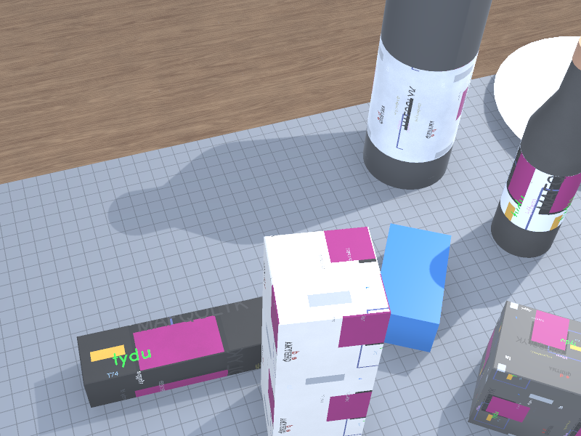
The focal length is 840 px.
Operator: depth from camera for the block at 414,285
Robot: 0.712 m.
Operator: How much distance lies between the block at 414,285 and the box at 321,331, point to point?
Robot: 0.216 m.
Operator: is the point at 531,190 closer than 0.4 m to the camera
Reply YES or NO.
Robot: NO.
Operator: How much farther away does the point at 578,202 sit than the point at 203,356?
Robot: 0.171 m.
